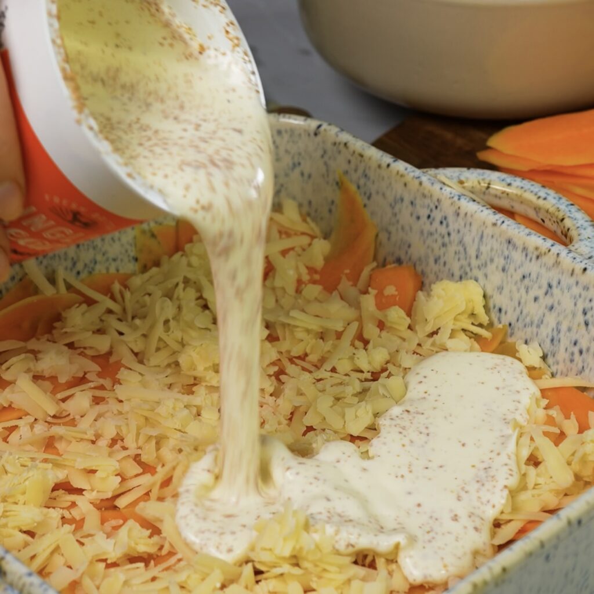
- the depth at the sliced butternut squash at pixel <348, 239>? Use meters. Round it.
- 0.56 m
